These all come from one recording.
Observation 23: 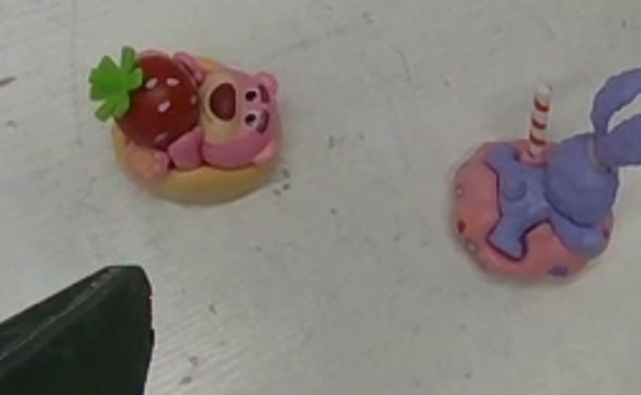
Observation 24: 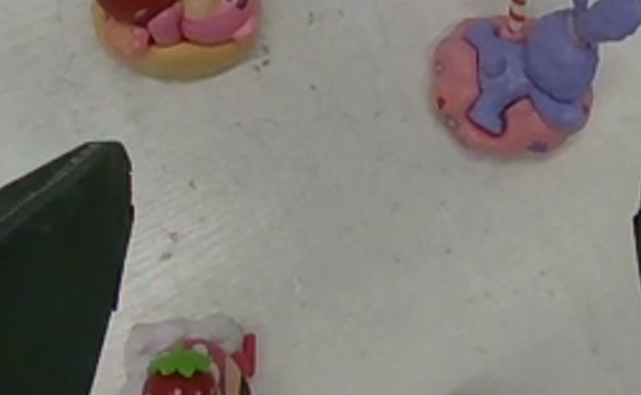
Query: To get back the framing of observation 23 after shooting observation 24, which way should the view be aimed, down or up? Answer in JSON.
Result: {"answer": "up"}
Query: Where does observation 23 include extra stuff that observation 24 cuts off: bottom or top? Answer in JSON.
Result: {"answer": "top"}
